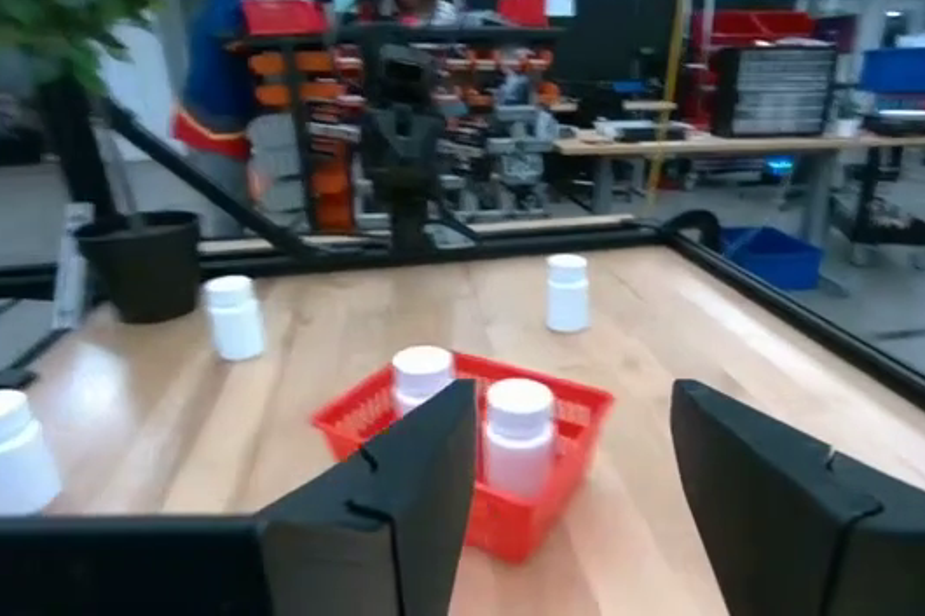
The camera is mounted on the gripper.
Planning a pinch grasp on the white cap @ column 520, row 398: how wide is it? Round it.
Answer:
0.04 metres.
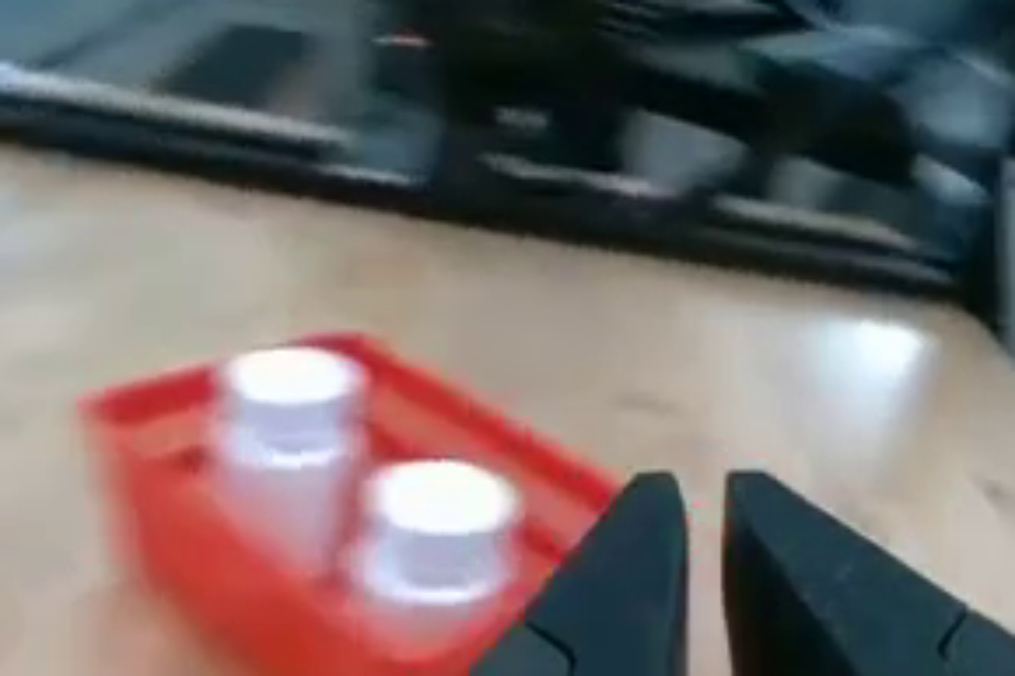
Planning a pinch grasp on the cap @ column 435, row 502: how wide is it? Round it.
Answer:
0.04 metres.
